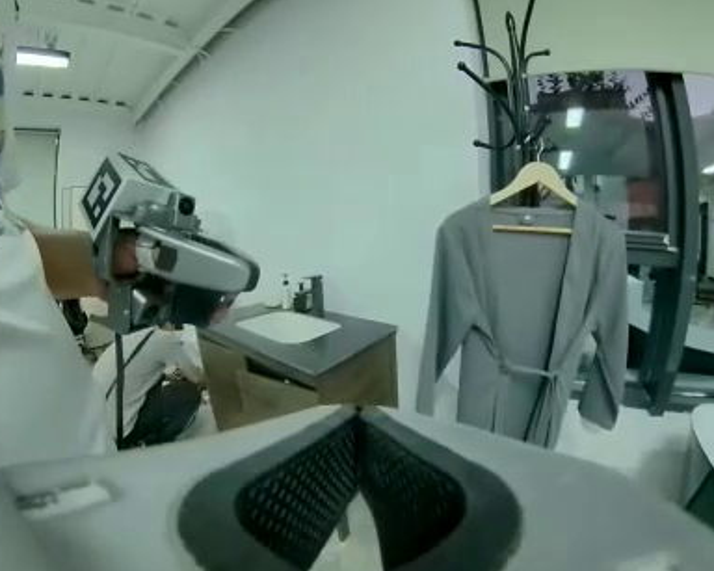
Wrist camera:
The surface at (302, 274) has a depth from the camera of 1.30 metres.
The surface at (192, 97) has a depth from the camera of 1.83 metres.
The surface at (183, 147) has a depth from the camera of 1.97 metres.
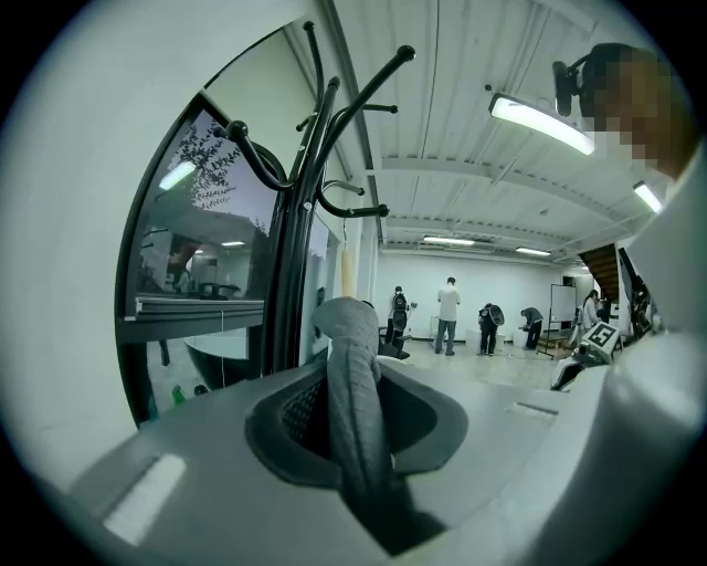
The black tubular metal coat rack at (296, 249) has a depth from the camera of 0.19 metres.
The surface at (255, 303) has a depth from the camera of 0.74 metres.
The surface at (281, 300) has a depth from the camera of 0.19 metres.
